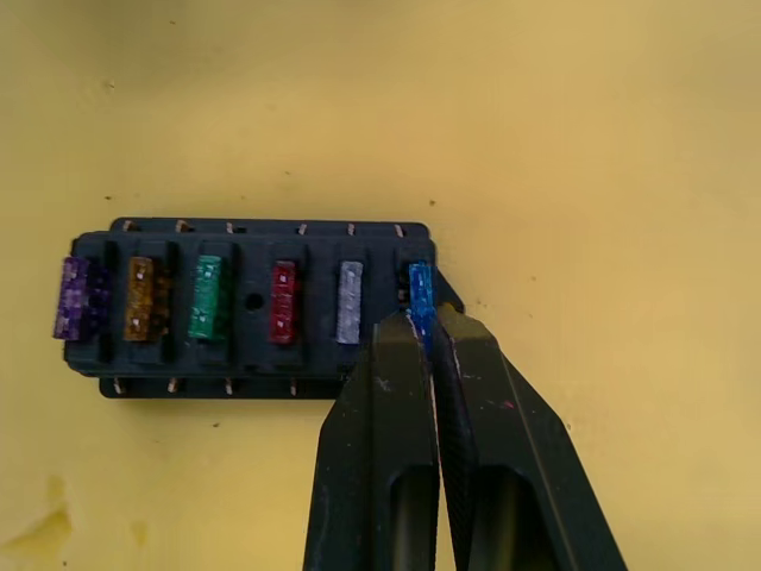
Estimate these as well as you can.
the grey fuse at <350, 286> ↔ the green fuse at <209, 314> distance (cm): 3
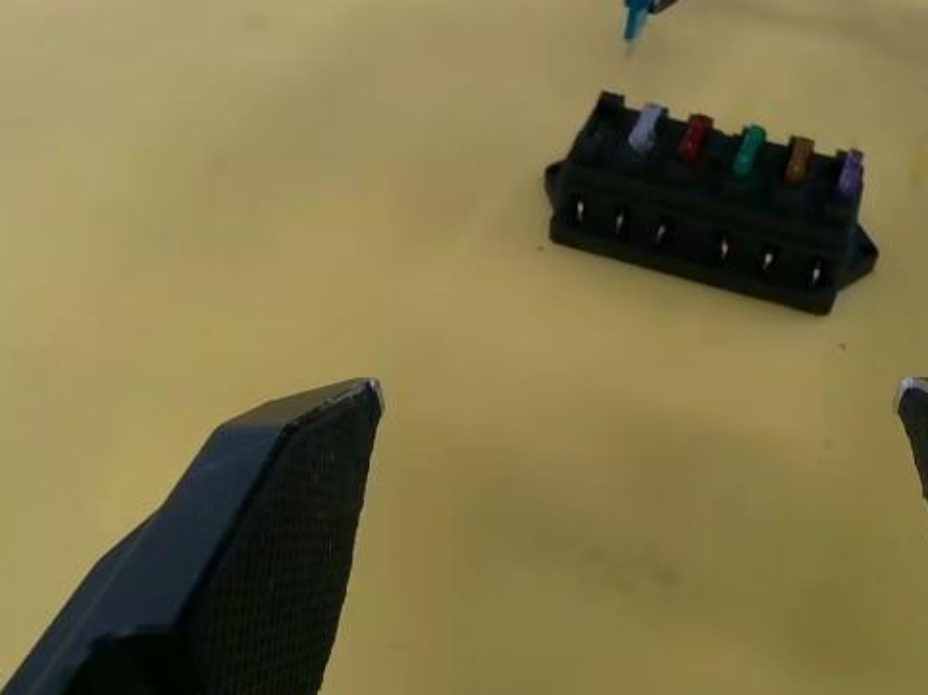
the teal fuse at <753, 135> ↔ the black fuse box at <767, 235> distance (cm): 3
